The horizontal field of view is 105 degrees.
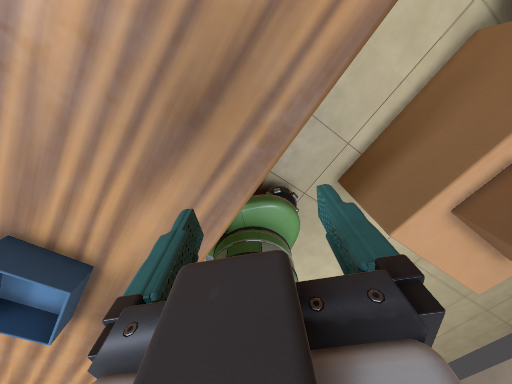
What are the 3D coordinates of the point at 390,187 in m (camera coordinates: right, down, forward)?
(0.553, -0.019, 0.818)

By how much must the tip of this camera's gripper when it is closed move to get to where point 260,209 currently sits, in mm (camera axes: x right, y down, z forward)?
(20, 66, 773)

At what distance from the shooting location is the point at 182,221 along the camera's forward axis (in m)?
0.140

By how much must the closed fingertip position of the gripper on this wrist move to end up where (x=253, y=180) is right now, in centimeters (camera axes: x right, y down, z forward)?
(-0.4, -3.3, 13.6)

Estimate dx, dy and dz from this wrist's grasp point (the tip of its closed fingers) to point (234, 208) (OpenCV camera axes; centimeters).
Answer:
(-3.5, 1.0, 15.8)

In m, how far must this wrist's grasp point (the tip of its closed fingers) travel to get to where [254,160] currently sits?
0.136

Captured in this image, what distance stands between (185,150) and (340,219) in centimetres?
22.7

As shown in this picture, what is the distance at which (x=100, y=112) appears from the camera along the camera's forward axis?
24.6 cm

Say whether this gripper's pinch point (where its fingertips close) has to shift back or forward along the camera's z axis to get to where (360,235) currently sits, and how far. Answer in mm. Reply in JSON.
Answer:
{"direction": "back", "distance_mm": 63}

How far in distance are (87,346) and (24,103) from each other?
55.4cm

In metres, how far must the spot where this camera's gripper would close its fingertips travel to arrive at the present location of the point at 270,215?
0.798

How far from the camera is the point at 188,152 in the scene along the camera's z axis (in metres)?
0.272

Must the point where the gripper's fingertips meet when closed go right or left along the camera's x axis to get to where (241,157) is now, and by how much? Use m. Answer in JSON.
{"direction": "left", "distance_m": 0.021}

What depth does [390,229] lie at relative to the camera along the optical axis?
28.62 inches

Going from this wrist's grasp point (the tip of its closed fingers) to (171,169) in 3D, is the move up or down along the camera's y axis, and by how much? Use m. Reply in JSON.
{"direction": "up", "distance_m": 0.048}

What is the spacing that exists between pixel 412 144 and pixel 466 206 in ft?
1.032

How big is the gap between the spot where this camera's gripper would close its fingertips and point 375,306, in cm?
10.7

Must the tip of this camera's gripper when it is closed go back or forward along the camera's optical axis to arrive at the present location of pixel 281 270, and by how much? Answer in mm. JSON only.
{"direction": "back", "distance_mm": 110}

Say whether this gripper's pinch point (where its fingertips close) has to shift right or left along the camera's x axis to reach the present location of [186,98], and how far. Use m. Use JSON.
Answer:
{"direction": "left", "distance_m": 0.085}

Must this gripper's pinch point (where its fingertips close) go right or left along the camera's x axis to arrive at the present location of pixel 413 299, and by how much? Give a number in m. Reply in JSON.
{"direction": "right", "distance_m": 0.052}
